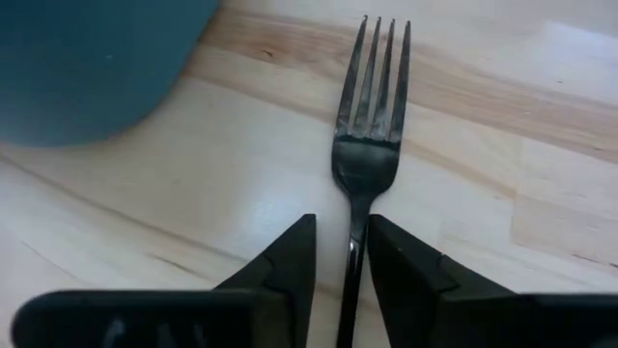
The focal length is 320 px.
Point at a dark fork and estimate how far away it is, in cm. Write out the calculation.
Position in the image: (365, 144)
Edge pixels: (335, 179), (389, 186)
Apparent span = √((389 - 335)² + (186 - 179)²) = 54 px
True span ≈ 1.6 cm
Depth = focal length · true span / apparent span = 320 · 1.6 / 54 = 9.5 cm
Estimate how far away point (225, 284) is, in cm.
6.2
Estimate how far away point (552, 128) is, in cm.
10.6
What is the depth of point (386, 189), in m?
0.093
